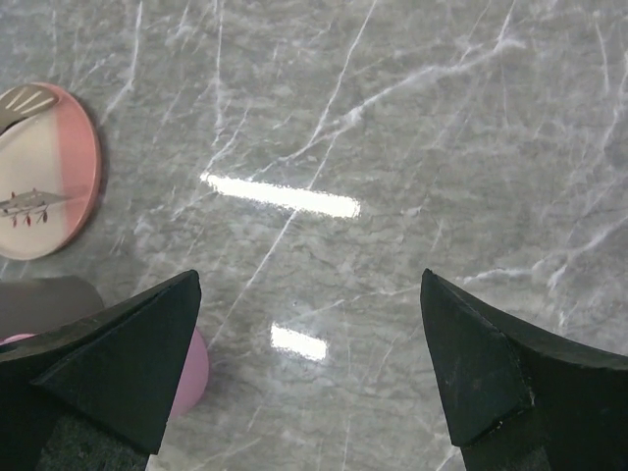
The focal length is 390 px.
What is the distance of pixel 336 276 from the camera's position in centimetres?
35.1

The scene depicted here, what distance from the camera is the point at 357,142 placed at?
35.2cm

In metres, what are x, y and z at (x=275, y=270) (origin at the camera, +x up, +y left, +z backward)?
(-0.035, 0.044, -0.368)

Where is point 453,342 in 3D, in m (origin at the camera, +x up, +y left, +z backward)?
(-0.032, -0.038, -0.111)

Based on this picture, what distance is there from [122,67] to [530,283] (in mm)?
474

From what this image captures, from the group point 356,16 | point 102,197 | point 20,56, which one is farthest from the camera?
point 20,56

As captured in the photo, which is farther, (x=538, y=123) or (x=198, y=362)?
(x=198, y=362)

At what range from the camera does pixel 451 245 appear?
32.4cm

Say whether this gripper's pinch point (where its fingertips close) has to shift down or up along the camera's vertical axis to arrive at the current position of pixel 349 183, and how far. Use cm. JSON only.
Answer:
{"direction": "up", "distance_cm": 6.4}

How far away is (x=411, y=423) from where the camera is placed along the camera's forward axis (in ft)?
1.067

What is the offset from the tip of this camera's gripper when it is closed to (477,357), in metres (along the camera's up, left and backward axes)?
(-0.012, -0.043, 0.056)

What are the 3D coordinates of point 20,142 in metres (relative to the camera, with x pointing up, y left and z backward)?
(0.110, 0.365, -0.463)

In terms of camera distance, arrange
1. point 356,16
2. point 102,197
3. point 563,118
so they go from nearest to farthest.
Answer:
point 563,118 < point 356,16 < point 102,197

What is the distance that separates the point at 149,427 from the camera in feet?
0.354

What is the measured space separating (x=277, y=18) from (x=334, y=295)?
27.9 cm

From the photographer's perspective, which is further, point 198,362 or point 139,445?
point 198,362

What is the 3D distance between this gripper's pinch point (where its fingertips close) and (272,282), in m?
0.225

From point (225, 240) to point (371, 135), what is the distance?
6.86 inches

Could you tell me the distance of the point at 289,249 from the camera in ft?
1.198

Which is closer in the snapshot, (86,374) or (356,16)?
(86,374)

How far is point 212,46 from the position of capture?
1.322ft

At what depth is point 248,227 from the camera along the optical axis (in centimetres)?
37.9

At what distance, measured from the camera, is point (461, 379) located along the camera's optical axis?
10.5 cm

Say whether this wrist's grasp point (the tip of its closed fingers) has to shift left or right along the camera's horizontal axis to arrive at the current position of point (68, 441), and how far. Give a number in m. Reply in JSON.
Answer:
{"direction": "left", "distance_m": 0.044}

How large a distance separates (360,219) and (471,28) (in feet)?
0.622

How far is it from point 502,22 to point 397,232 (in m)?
0.198

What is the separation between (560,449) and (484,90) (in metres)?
0.318
